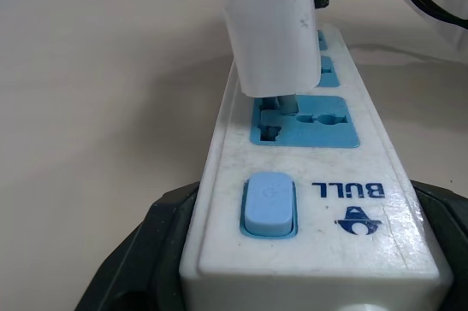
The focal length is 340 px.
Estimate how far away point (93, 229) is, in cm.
11.6
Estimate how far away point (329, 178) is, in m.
0.089
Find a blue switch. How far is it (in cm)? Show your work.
Position in the image: (269, 200)
Edge pixels: (244, 205), (294, 205)
Size in the image = 294 - 244 = 50 px
Actual size ~ 1.1 cm
Distance = focal length * actual size / size in the image = 340 * 1.1 / 50 = 7.5 cm
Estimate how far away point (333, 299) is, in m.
0.072
